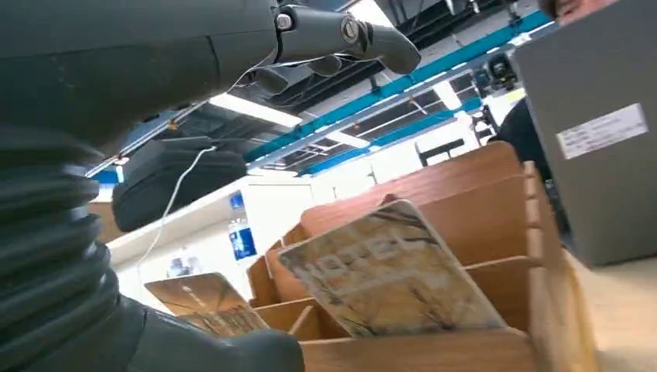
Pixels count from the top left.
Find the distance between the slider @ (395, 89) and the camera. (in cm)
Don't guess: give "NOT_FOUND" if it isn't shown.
NOT_FOUND
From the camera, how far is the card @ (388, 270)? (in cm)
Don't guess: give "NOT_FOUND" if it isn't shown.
10.0 cm
